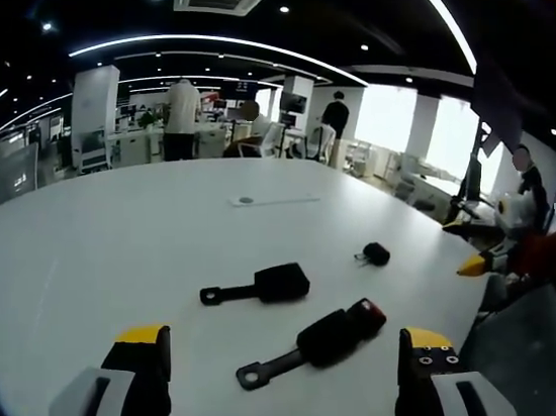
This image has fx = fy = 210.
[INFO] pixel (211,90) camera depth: 579 centimetres
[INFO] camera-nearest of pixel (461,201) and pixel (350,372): Pixel (350,372)
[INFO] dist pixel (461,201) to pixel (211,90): 688 centimetres
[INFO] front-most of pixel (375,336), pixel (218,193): Pixel (375,336)
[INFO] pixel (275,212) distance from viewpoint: 56 centimetres
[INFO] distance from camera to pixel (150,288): 27 centimetres
